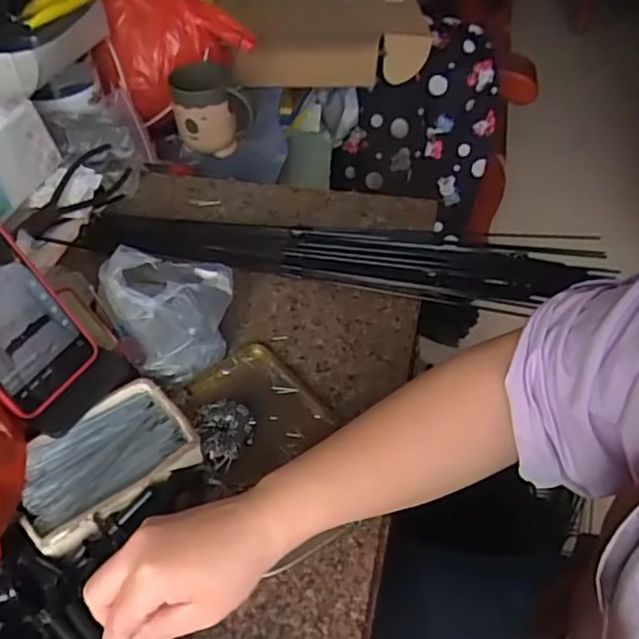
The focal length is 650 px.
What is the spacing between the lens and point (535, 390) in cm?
38.5

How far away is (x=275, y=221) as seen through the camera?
0.709 metres

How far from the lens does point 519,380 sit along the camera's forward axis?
386mm

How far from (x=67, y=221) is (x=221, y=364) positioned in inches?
10.75

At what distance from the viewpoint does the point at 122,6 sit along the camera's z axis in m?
0.815

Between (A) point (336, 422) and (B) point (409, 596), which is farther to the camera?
(B) point (409, 596)

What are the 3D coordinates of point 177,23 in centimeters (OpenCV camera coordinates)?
(-18.5, -38.6, 84.9)

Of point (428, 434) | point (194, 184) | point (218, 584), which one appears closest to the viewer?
point (218, 584)

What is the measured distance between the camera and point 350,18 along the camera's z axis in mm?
1043

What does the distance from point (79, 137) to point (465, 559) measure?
0.617 m

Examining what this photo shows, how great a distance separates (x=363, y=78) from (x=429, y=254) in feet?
1.687

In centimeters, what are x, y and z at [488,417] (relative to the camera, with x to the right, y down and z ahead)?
(10.5, 6.1, 40.3)

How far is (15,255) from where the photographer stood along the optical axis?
0.459 metres

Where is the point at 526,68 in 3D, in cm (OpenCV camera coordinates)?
(42.5, -51.5, 133.4)

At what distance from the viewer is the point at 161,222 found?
703 mm

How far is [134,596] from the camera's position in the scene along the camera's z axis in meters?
0.352

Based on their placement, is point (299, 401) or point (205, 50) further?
point (205, 50)

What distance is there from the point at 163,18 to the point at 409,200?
0.414 m

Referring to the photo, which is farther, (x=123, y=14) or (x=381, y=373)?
(x=123, y=14)

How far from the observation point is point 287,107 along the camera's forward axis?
46.02 inches

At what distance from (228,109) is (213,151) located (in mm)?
67

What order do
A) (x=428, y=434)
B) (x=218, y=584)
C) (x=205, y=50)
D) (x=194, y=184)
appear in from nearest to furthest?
1. (x=218, y=584)
2. (x=428, y=434)
3. (x=194, y=184)
4. (x=205, y=50)

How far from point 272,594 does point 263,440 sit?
0.389ft
